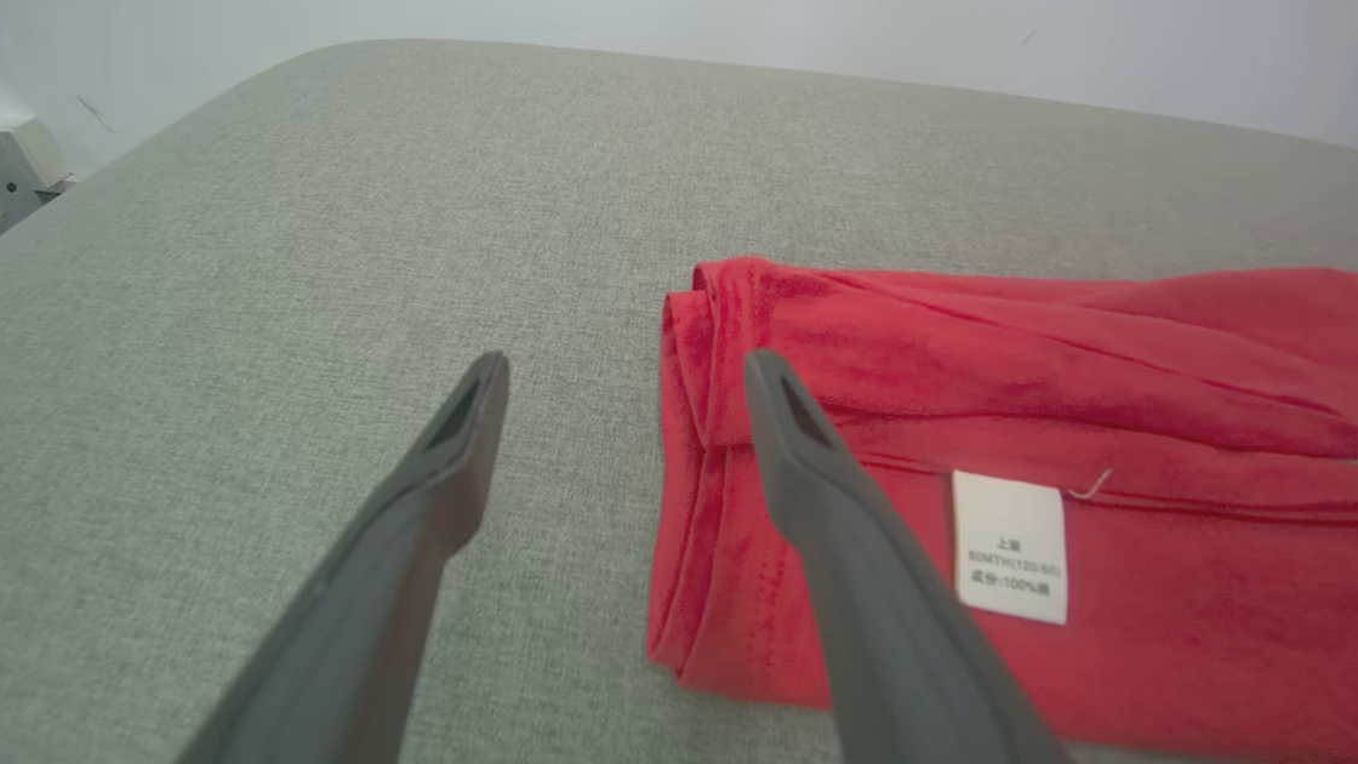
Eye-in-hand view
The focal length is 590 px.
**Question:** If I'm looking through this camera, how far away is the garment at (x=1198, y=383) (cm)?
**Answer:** Around 15.1 cm

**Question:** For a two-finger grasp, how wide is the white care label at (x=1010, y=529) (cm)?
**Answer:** Around 2.8 cm

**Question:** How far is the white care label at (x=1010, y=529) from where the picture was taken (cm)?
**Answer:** Around 14.4 cm

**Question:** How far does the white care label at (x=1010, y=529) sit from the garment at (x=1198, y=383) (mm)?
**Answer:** Around 68 mm

